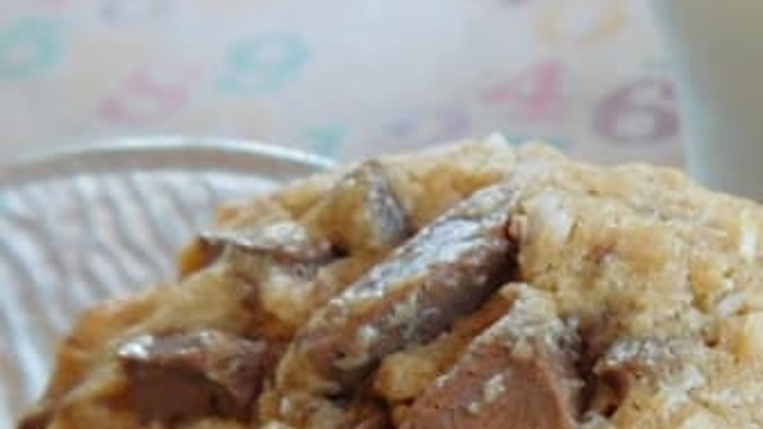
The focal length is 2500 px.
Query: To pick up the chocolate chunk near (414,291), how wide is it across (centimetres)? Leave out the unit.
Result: 0.9
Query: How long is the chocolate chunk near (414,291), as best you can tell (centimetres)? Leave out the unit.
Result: 2.5
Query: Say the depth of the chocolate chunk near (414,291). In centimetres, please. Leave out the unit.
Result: 23.9
